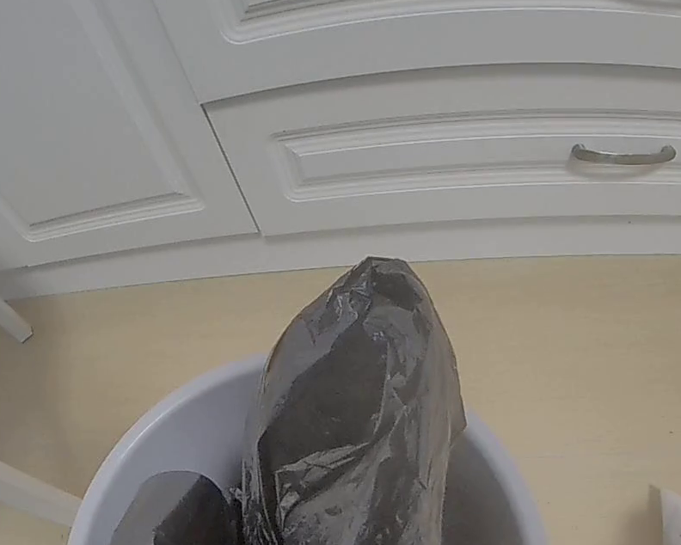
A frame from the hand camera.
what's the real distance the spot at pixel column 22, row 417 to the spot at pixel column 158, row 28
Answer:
547 mm
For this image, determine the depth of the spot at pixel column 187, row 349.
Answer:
557 mm
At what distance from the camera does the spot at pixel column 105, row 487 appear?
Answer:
199 mm
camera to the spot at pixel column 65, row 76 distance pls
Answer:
388 mm
